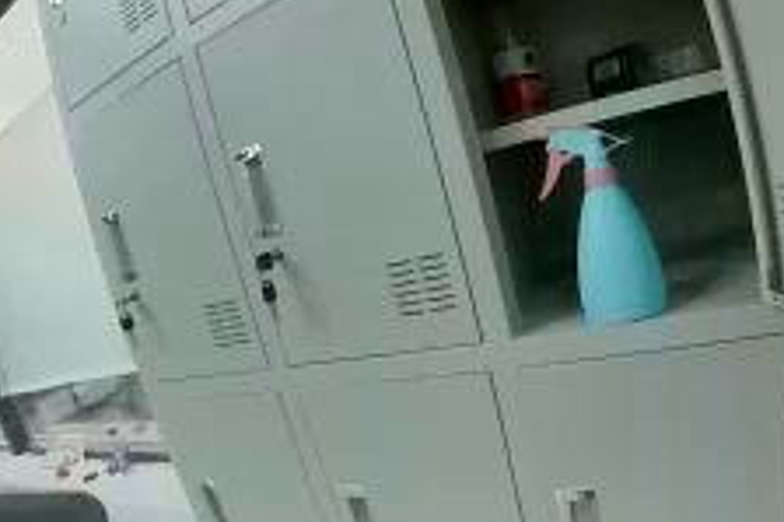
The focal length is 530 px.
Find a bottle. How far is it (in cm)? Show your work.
Pixel: (610, 229)
Endpoints: (588, 128), (629, 324)
Apparent size = sqrt((629 - 588)^2 + (324 - 128)^2) = 200 px
Physical size ≈ 18.9 cm
Distance from the camera = focal length * physical size / apparent size = 530 * 18.9 / 200 = 50.1 cm
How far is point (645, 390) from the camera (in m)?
0.469
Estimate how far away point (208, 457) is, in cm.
77.7
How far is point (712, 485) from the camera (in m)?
0.457
